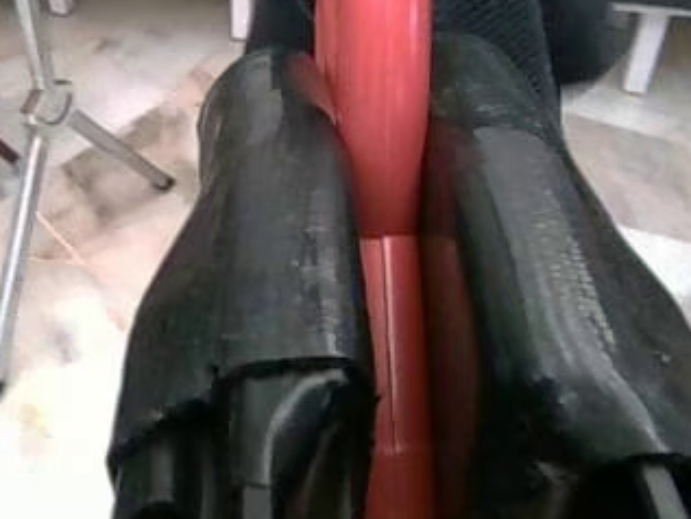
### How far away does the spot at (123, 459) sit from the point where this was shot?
About 75mm

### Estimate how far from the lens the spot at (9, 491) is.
About 982mm

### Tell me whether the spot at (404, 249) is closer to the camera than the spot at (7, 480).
Yes

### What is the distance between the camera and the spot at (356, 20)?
About 77mm

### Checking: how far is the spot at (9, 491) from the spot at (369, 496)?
About 1009mm

